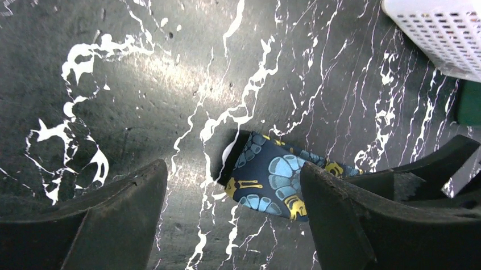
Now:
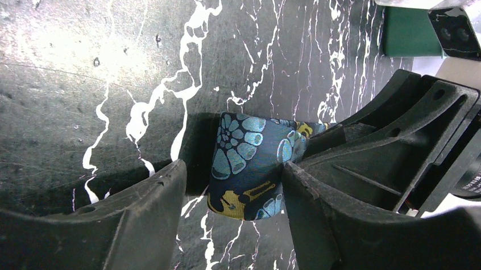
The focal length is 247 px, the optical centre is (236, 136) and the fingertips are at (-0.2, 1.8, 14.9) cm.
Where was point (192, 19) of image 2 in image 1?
[255, 75]
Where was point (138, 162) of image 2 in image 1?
[202, 153]
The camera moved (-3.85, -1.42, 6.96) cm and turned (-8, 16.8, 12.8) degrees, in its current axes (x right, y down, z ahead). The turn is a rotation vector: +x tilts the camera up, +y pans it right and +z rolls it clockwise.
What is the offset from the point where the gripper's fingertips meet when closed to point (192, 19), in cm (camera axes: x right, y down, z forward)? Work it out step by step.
Match in image 1: (255, 75)
Lens distortion: small
With the camera's turn undone = (255, 75) rotated by (8, -16.8, -12.8) degrees = (162, 40)
Shift in x = 162 − 192 = -30 px
Pixels from centre = 162 − 236 = -74 px
Depth = (focal length × move right − pixels from centre × move ahead) / shift = (247 × (-3.85) − (-74) × 6.96) / (-30) = (-950.95 − (-515.04)) / (-30) = -435.91 / (-30) = 14.5 cm
Right of the camera = (x − centre x) × depth / focal length = (192 − 236) × 14.5 / 247 = -2.6 cm
Down from the camera = (y − centre y) × depth / focal length = (19 − 136) × 14.5 / 247 = -6.9 cm
From the fingertips = (right, down, depth) − fingertips = (-2.6, -6.9, 14.5) − (-0.2, 1.8, 14.9) = (-2.4, -8.7, -0.4) cm
Between the fingers? no
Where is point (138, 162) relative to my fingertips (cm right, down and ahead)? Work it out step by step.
Match in image 1: (202, 153)
Lens distortion: small
With the camera's turn undone = (202, 153) rotated by (8, -16.8, -12.8) degrees = (125, 135)
Shift in y = 135 − 162 = -27 px
Pixels from centre = 135 − 136 = -1 px
Depth = (focal length × move down − pixels from centre × move ahead) / shift = (247 × (-1.42) − (-1) × 6.96) / (-27) = (-350.74 − (-6.96)) / (-27) = -343.78 / (-27) = 12.7 cm
Right of the camera = (x − centre x) × depth / focal length = (138 − 236) × 12.7 / 247 = -5.0 cm
Down from the camera = (y − centre y) × depth / focal length = (162 − 136) × 12.7 / 247 = 1.3 cm
From the fingertips = (right, down, depth) − fingertips = (-5.0, 1.3, 12.7) − (-0.2, 1.8, 14.9) = (-4.8, -0.5, -2.2) cm
Between the fingers? no
